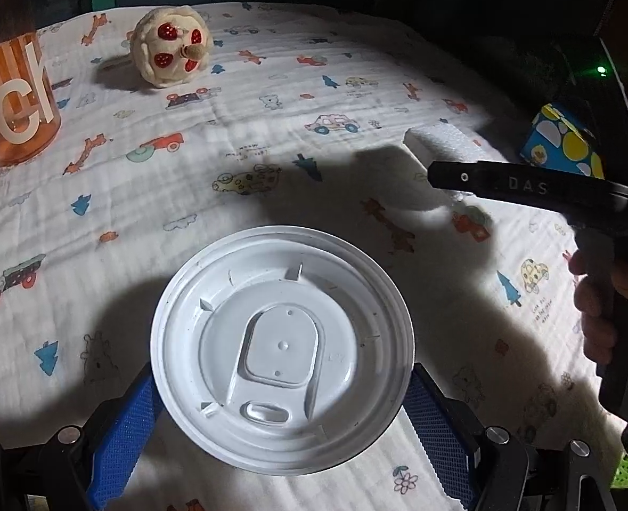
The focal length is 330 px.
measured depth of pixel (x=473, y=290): 21.1 centimeters
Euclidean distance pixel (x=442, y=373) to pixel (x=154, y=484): 16.2 centimeters
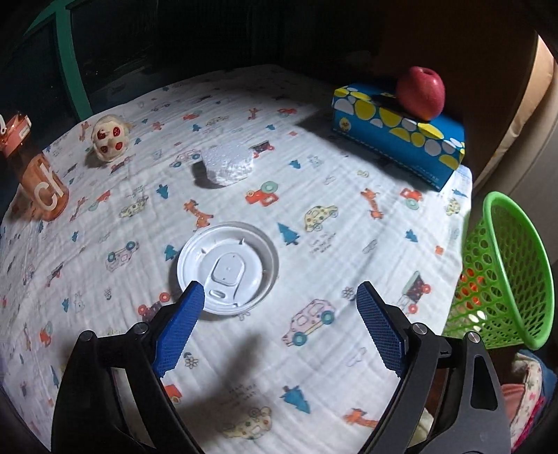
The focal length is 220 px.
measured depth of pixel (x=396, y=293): 18.8 centimeters
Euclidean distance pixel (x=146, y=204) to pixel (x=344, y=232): 25.3 centimeters
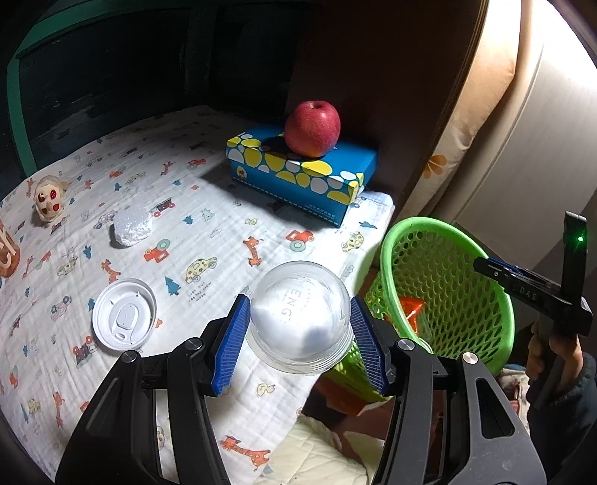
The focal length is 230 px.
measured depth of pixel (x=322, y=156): 32.6 centimeters
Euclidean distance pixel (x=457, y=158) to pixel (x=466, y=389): 73.3 centimeters
